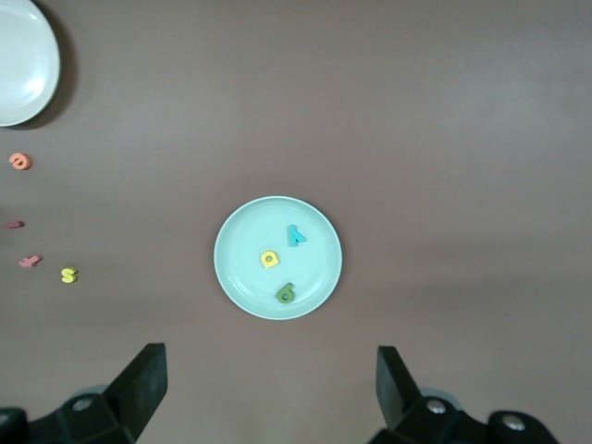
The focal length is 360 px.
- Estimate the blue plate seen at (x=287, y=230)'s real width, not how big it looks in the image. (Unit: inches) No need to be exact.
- 8 in
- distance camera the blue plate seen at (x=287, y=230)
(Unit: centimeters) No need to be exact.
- 57 cm
